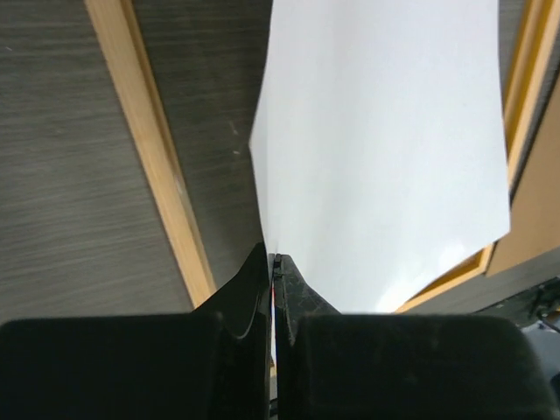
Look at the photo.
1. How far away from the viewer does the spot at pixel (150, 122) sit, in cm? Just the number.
20.9
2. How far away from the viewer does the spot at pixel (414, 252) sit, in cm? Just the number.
39.6
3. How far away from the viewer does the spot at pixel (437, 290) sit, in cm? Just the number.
43.9
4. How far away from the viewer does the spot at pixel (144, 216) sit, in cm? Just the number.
25.5
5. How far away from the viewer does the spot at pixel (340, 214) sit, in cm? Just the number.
32.3
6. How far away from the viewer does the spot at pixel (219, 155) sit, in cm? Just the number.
25.5
